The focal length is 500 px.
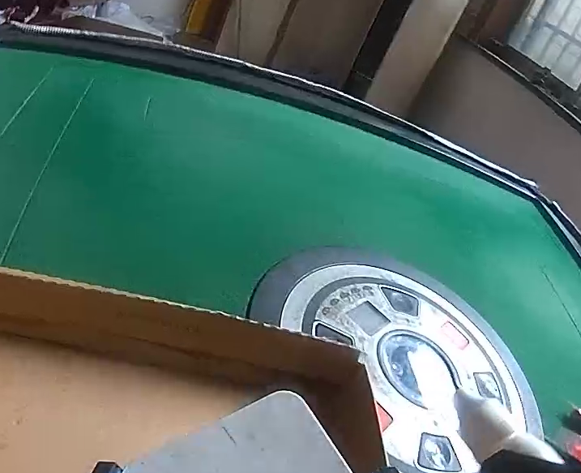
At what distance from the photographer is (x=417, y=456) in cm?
25.0

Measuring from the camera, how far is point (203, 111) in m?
0.496

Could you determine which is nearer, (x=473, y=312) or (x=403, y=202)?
(x=473, y=312)

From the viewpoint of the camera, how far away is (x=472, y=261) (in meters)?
0.471

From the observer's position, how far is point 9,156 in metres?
0.325

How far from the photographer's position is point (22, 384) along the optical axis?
0.188 metres

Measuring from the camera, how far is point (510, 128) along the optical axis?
1.759 m

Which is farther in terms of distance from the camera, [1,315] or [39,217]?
[39,217]

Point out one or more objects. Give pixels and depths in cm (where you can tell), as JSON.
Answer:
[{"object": "bottle", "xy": [480, 422]}, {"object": "open cardboard box", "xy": [59, 312], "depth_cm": 20.5}]

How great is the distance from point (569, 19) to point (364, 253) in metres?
2.085

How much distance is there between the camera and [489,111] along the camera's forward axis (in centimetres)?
187.9

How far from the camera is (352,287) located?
347mm

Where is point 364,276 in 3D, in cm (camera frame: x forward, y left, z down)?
(36.6, -5.5, 2.8)

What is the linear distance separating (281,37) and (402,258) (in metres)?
2.031

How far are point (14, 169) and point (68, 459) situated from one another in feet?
0.742

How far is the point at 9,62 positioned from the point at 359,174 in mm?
395

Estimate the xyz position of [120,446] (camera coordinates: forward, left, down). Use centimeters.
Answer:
(18.5, 7.1, 8.6)

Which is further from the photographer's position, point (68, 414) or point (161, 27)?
point (161, 27)
